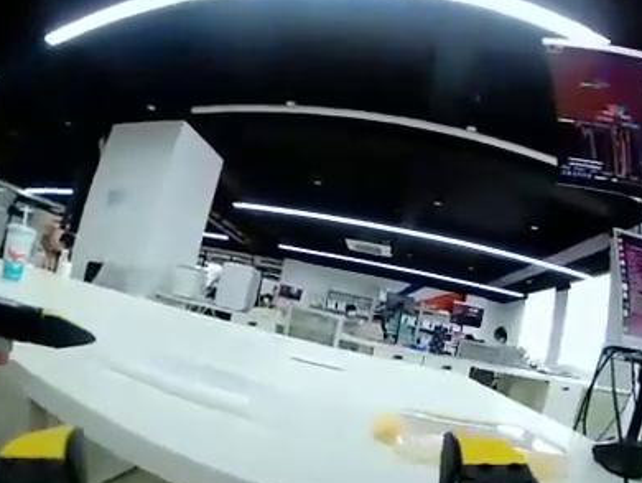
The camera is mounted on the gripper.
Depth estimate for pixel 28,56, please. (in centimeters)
226
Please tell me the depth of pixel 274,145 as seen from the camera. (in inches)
158
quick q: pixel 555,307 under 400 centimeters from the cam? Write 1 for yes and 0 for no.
0
